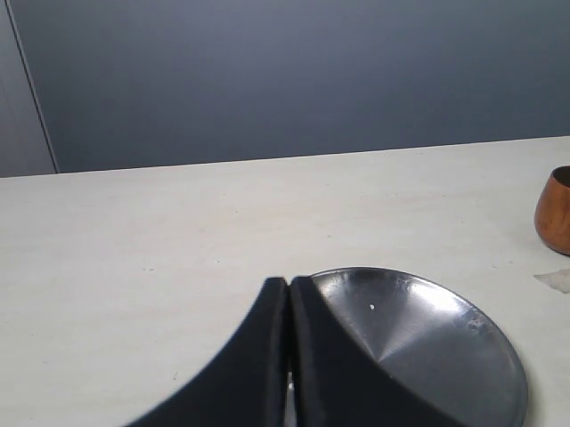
Of the two, the cup @ (554, 209) and the plate @ (427, 348), which is closest to the camera? -> plate
How far off is the spot at (222, 213) from whoever took this picture in millimetres? -> 560
What is the depth value of the spot at (275, 134) in millimetres? -> 907
Are the camera and the spot at (395, 111) separated by more than 390 millimeters? Reply YES or NO. -> YES
Work out how far the spot at (148, 283) is from the camera's viewpoint. In millimetres, please. -> 439
